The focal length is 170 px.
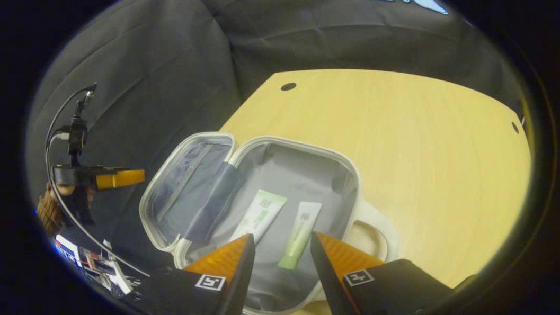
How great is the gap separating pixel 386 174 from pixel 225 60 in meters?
1.013

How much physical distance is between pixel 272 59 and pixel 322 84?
18.37 inches

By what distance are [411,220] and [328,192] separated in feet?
0.469

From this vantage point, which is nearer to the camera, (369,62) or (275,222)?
(275,222)

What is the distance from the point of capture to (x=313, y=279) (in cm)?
17.2

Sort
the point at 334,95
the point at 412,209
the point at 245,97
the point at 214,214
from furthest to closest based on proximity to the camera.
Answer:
the point at 245,97
the point at 334,95
the point at 214,214
the point at 412,209

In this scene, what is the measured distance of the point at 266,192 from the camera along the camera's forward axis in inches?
11.17

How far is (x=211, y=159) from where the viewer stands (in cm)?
31.1

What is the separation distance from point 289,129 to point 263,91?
0.305 metres

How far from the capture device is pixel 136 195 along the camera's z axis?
0.725m

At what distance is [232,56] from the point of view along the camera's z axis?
802mm

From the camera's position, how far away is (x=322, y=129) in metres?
0.353

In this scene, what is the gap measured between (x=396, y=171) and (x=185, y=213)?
0.354 meters

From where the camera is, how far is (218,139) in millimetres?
334

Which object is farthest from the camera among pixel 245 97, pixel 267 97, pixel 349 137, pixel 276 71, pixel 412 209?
pixel 245 97

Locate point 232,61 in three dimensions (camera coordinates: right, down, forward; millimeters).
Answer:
(-277, -644, 834)

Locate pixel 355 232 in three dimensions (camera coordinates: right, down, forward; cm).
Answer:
(10.6, 11.9, 20.1)

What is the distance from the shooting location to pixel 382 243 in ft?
0.568

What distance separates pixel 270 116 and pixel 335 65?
526mm

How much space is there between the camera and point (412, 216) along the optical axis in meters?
0.176

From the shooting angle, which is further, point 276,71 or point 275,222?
point 276,71

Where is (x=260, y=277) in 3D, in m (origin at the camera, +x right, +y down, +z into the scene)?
(-0.028, 0.204, 0.195)

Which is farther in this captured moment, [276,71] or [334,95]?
[276,71]
